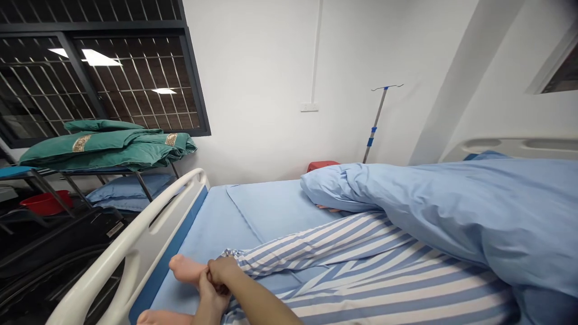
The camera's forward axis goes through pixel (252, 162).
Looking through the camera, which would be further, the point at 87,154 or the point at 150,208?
the point at 87,154

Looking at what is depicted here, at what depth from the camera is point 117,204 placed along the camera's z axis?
4.209 feet

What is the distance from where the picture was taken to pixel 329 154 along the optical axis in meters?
1.623

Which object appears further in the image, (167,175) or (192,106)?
(192,106)

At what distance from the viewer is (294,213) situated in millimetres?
739

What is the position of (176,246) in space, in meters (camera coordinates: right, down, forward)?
(-0.295, 0.433, 0.542)

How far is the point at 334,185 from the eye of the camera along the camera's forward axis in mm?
643

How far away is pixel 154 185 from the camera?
124.4 centimetres

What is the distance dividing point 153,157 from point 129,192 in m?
0.634

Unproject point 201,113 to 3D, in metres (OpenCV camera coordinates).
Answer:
(-0.470, -0.576, 1.270)

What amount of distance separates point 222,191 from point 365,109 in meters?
1.544

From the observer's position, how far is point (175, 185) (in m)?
0.601

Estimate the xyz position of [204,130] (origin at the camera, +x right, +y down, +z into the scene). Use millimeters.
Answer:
(-479, -408, 1376)

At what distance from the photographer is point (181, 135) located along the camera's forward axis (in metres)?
1.197

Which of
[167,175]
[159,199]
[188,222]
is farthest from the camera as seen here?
[167,175]

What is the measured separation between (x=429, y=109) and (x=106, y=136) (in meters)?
2.308

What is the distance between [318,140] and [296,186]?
0.909 metres

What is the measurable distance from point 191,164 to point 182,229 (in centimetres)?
106.2

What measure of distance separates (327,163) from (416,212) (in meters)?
1.069

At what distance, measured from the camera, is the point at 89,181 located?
1451 millimetres

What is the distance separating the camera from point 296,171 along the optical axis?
5.473 feet

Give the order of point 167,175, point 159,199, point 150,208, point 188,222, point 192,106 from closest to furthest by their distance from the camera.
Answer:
point 150,208 < point 159,199 < point 188,222 < point 167,175 < point 192,106

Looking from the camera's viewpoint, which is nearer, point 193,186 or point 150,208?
point 150,208
